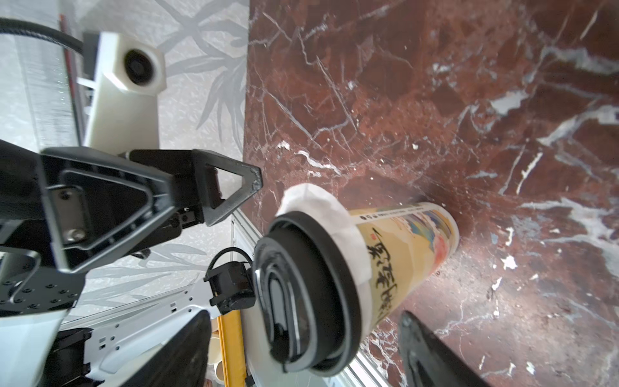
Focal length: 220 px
[request] Estimate the camera's range to the black lid.
[reply] About 10.3 cm.
[request] Shift needed to aim at the black lid, excluding any forward motion?
[reply] About 0.0 cm to the left and 0.6 cm up.
